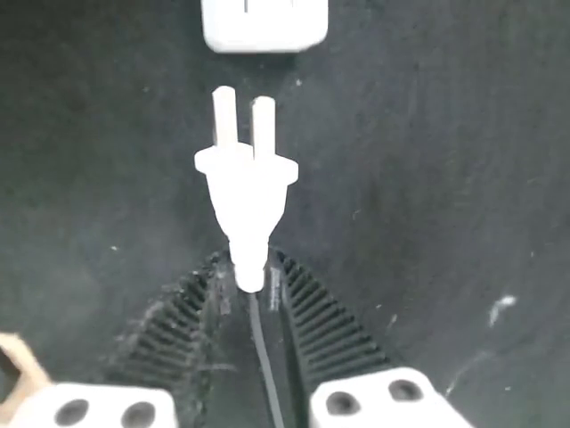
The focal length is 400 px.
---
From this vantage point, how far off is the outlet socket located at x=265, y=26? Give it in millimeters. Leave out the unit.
100
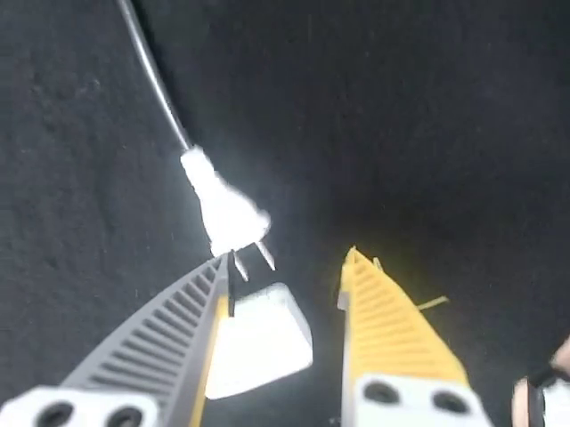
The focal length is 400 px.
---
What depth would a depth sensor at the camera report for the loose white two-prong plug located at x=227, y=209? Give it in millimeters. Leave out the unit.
166
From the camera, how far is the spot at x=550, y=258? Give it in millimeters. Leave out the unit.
174
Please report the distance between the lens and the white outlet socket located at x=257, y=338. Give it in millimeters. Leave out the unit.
183
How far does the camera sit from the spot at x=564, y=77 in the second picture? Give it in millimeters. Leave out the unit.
154
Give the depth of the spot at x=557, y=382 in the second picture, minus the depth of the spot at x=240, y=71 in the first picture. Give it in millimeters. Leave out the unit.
73
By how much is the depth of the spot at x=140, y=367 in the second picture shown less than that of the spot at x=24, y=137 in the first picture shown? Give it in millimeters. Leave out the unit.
28
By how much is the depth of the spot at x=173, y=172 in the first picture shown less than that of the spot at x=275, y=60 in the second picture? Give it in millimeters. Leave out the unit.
29
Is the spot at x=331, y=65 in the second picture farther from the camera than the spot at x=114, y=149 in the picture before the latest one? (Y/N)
Y
